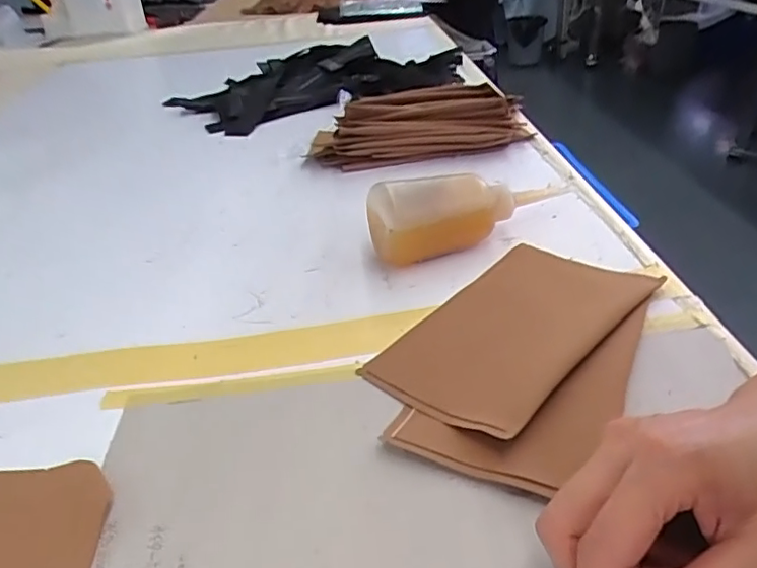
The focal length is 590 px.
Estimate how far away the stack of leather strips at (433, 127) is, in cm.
65.8
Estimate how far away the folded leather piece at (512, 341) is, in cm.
38.5
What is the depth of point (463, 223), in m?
0.456
